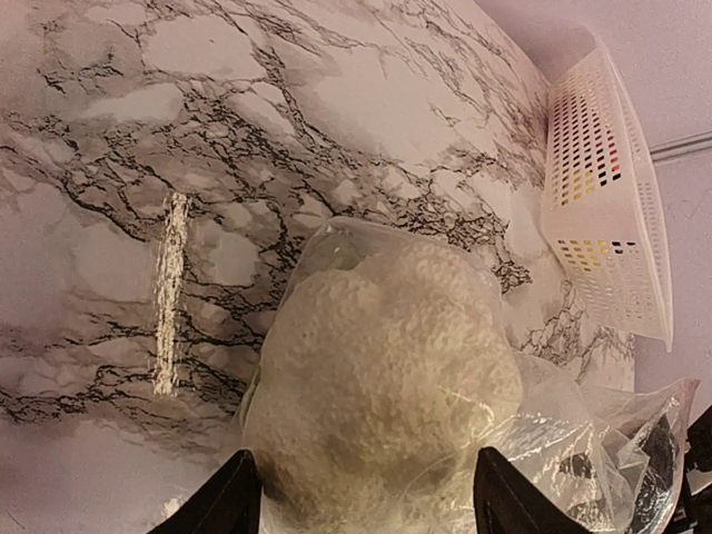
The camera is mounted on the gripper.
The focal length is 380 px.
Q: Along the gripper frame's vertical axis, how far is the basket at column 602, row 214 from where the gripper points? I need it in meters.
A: 0.024 m up.
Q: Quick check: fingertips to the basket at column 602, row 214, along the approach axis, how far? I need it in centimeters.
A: About 19.1 cm.
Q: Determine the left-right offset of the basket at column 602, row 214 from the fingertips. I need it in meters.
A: 0.190 m right.
